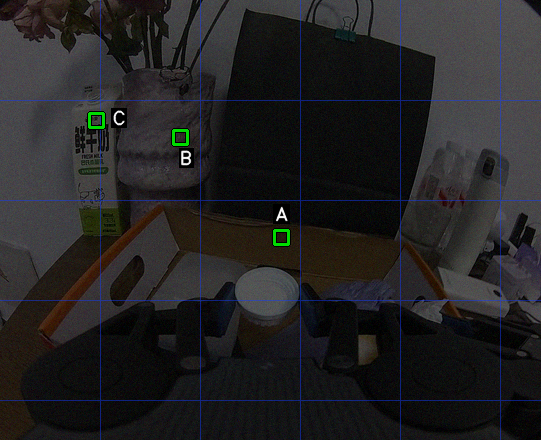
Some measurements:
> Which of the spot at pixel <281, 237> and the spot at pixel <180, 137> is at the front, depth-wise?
the spot at pixel <180, 137>
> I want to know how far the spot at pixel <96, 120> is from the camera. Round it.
0.26m
